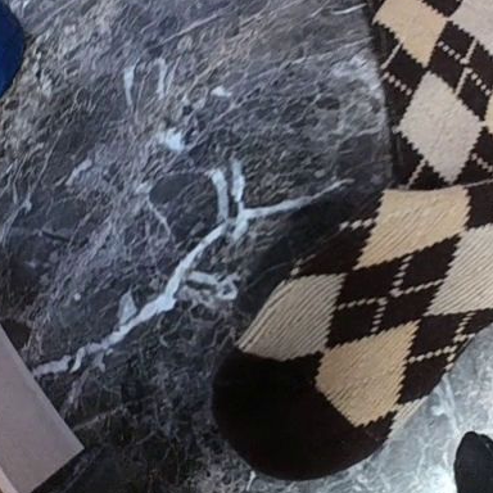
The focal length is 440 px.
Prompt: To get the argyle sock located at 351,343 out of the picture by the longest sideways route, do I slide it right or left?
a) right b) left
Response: b) left

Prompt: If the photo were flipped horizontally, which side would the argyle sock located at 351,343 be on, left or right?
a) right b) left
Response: b) left

